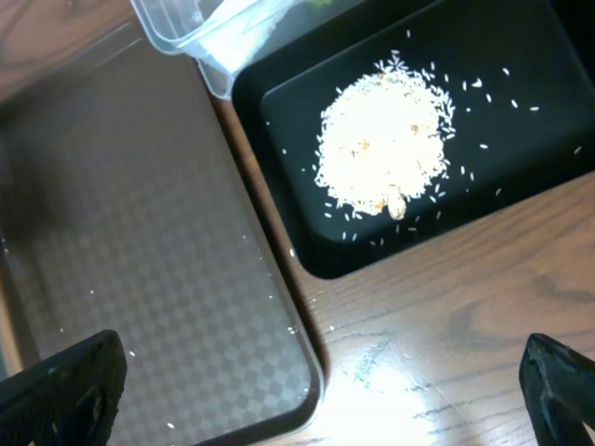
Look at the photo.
Q1. What's the distance between the gripper's fingertips and the black tray at <553, 39>?
(A) 33.4 cm
(B) 6.4 cm
(C) 19.2 cm
(D) 11.1 cm
A1. (A)

